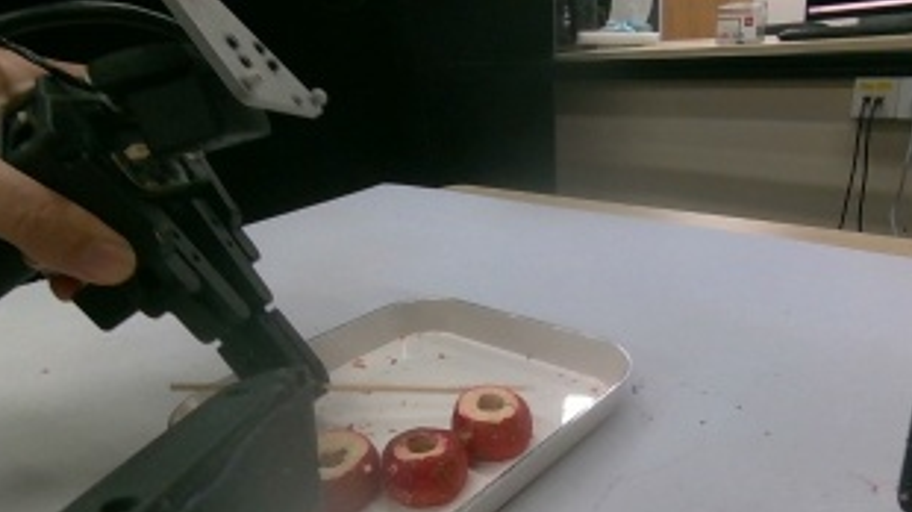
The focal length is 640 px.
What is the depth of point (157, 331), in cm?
38.3
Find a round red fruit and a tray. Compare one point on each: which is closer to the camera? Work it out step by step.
Round red fruit: pixel (422, 457), depth ≈ 21.0 cm
Tray: pixel (433, 342), depth ≈ 33.1 cm
Depths: 21.0 < 33.1
Closer: round red fruit
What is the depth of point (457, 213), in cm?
57.2
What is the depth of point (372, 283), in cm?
42.9
